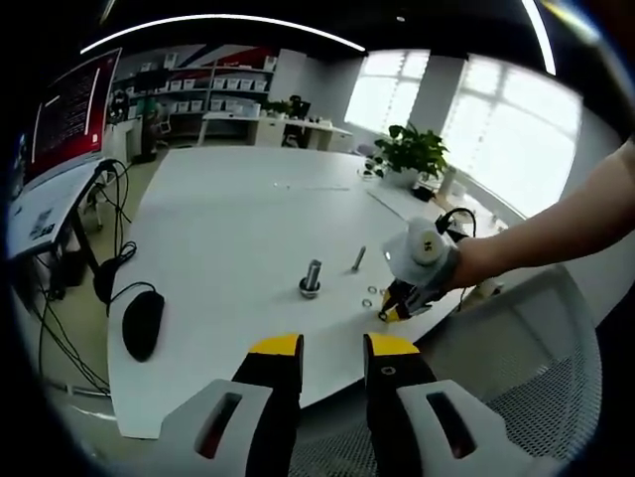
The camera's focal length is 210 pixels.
Would you say the stud at x=312, y=277 lies more than 49 centimeters from where the camera is? Write 1 for yes and 0 for no.
Answer:
0
the depth at the surface at x=219, y=386? [centimeters] A rough figure will do.
Answer:
5 centimeters
Can you tell me whether the surface at x=367, y=128 or the surface at x=409, y=77 is closer to the camera?
Answer:
the surface at x=409, y=77
In three-dimensional space, how far apart are the surface at x=409, y=115 and the stud at x=312, y=277? [centimeters] A rough figure will do.
Answer:
336 centimeters
Say which is more distant from the camera: the surface at x=461, y=290 or the surface at x=409, y=115.
Answer:
the surface at x=409, y=115
